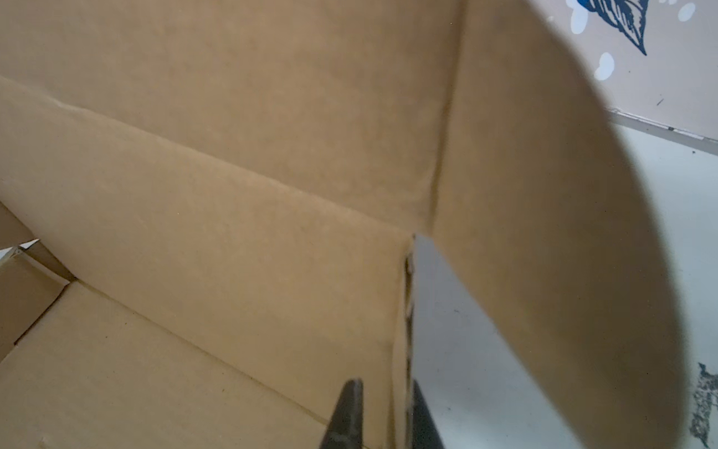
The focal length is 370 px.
I'm checking: the cardboard @ (196,86) further than 0.05 m from the camera? yep
What's the depth to the spot at pixel (155,241)? 0.169 m
Give the depth of the spot at pixel (93,393) relative to the camera. 0.266 m
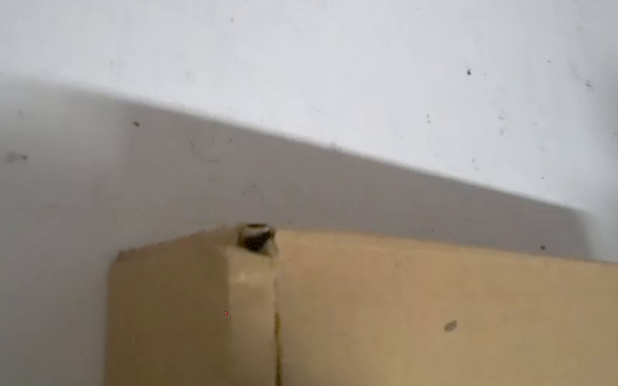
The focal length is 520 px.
I'm checking: the spot at pixel (114,92) further than 0.05 m from the camera? yep
What's the depth to the spot at pixel (464,375)? 0.122 m
Give the depth of the spot at pixel (253,343) relative to the camera. 0.085 m
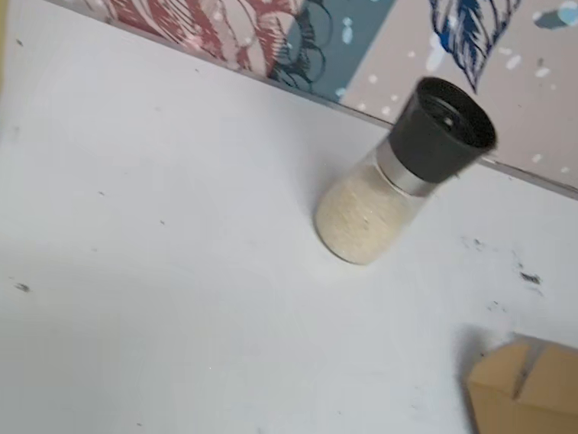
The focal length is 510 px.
I'm checking: the spot at pixel (25,260) further than 0.1 m from the camera? yep
What's the depth to the spot at pixel (76,199)? 0.324 m
Give the depth of the spot at pixel (560,395) relative to the camera. 0.444 m
